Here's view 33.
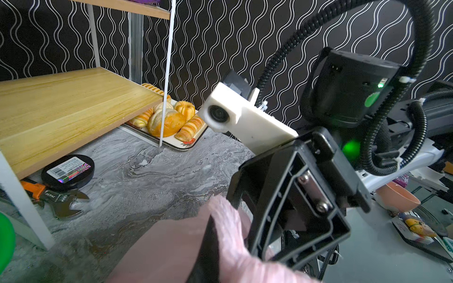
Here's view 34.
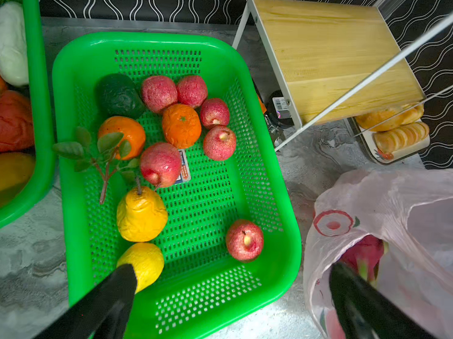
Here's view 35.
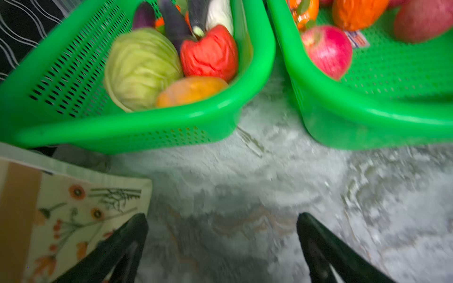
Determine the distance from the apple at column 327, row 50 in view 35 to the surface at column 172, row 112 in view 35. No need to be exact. It's about 16 centimeters.
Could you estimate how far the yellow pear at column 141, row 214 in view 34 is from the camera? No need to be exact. 26 centimeters.
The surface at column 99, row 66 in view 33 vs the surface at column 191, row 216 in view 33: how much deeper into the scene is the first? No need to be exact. by 6 centimeters
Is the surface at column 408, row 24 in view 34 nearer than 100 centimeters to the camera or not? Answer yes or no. yes
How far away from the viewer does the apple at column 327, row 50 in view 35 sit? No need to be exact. Maybe 16 centimeters.
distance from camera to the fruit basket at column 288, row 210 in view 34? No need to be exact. Depth: 29 centimeters.
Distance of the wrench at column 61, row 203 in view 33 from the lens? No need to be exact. Roughly 29 centimeters.
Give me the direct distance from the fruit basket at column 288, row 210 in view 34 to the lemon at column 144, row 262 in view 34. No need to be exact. Approximately 20 centimeters.
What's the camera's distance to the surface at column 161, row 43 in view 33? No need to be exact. Depth: 64 centimeters.
